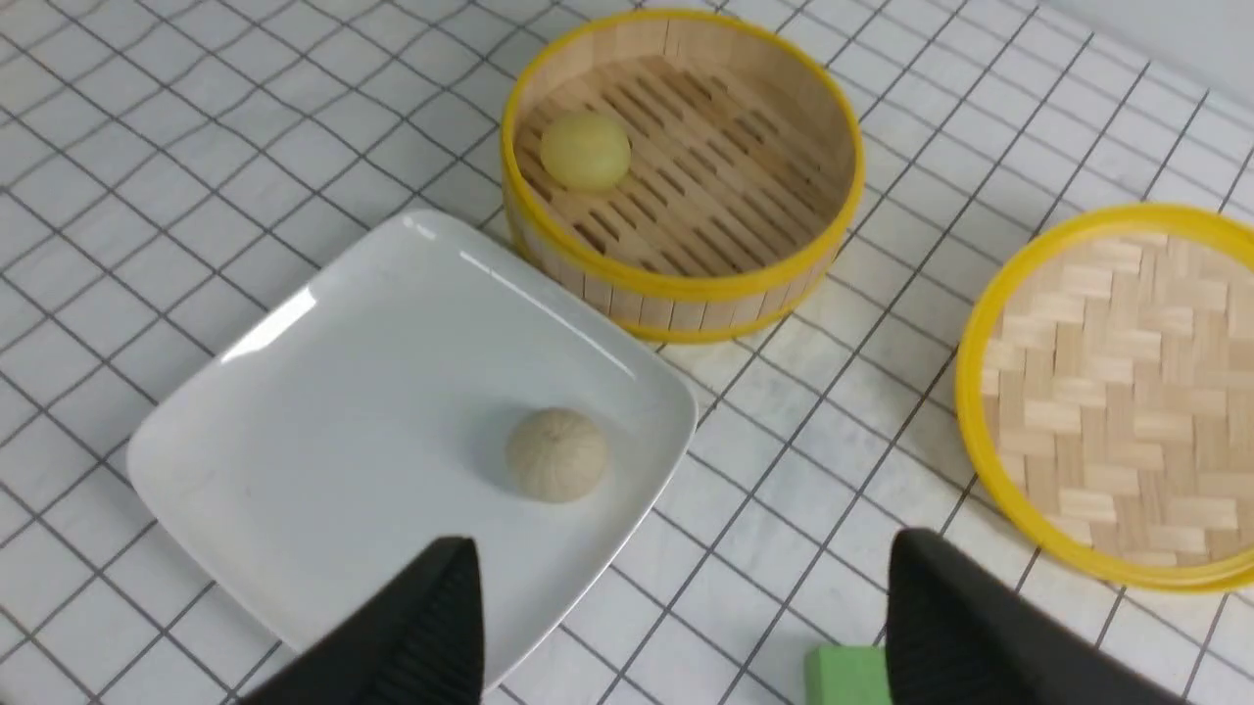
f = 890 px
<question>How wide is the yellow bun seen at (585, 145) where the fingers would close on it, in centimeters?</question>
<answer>5.5 centimeters</answer>
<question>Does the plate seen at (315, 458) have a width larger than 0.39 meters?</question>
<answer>no</answer>
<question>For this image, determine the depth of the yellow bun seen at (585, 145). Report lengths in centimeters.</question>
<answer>53.9 centimeters</answer>
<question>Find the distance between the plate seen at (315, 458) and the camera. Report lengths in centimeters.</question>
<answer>48.7 centimeters</answer>
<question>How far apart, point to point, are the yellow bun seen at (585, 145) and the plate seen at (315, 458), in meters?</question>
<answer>0.240 meters</answer>
